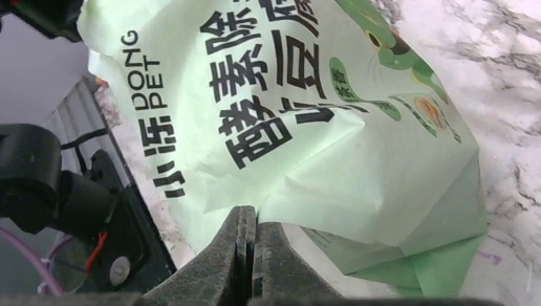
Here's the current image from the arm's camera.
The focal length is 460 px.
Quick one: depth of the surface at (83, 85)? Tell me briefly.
About 70.7 cm.
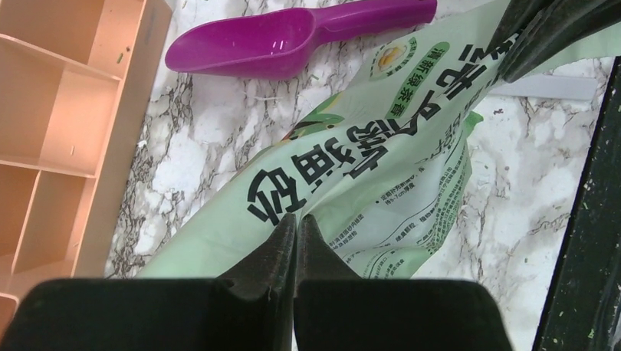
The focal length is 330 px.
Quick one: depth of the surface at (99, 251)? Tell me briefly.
About 28.6 cm.
